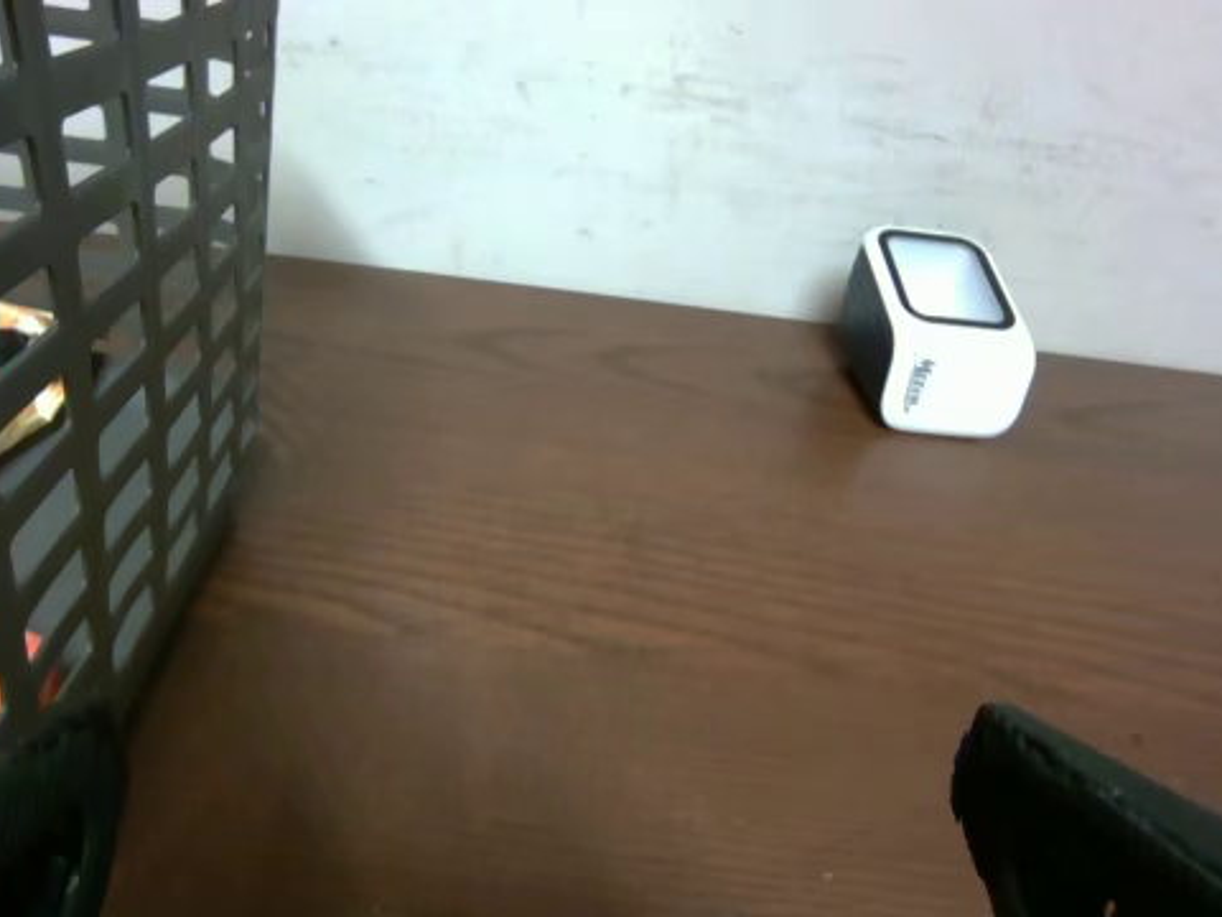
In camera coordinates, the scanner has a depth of forty-six centimetres.
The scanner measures twelve centimetres across.
